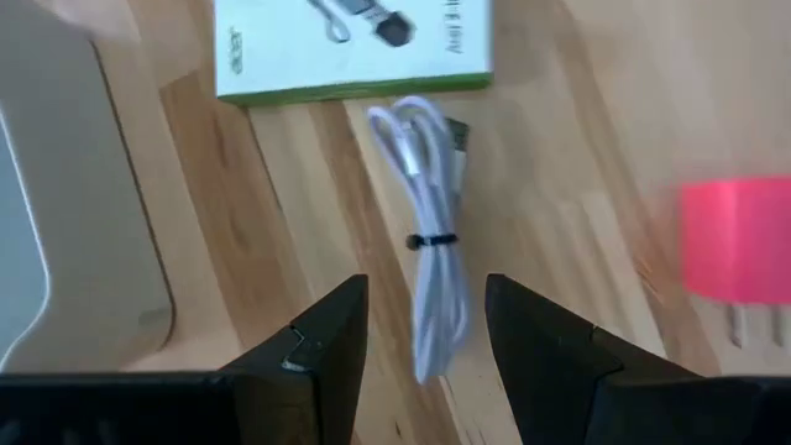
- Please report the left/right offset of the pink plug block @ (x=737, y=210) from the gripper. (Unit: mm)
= right 93
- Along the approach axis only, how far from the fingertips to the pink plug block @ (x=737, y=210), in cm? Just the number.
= 1.9
